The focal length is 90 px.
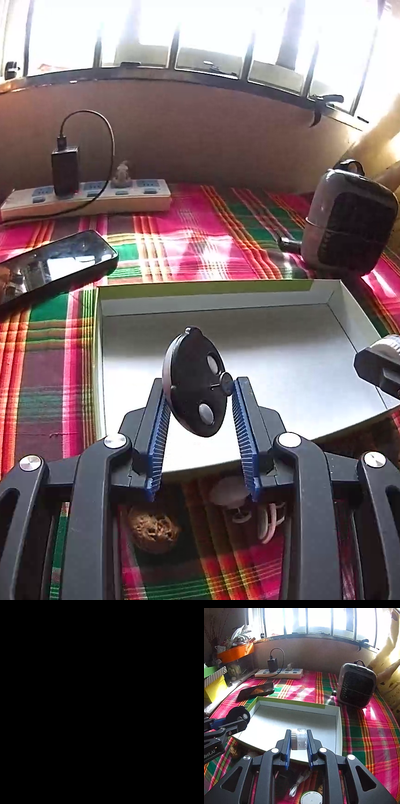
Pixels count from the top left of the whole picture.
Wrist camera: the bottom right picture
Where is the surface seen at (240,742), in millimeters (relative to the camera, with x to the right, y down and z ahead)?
(-146, 88, 174)

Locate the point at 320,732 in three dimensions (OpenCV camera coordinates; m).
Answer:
(0.045, 0.063, 0.212)

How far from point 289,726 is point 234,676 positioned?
1.772 ft

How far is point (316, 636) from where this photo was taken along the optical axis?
1.344 feet

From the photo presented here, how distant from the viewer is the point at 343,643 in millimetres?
394

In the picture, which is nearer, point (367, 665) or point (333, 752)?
point (333, 752)

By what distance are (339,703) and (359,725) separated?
0.10 metres

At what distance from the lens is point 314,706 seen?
0.24 m

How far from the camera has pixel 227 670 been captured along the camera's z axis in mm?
454

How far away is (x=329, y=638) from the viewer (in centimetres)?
39.9

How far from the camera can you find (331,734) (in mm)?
206

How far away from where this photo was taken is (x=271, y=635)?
0.47m

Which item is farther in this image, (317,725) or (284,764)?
(317,725)

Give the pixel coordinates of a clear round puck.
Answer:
[299, 738]

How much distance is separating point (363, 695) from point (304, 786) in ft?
0.89

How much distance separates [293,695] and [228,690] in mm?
373

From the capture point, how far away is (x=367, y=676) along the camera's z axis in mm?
198

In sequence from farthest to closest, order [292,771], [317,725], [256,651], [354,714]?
1. [256,651]
2. [354,714]
3. [317,725]
4. [292,771]
